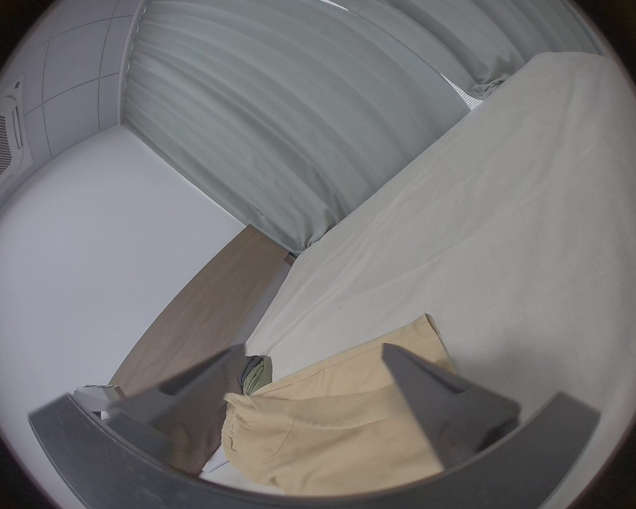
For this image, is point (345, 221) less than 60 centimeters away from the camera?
nope

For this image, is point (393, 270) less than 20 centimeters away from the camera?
nope

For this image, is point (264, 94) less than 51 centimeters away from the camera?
nope

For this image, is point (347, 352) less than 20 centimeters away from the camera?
nope

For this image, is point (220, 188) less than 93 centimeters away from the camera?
nope

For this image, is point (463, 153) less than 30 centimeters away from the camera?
nope

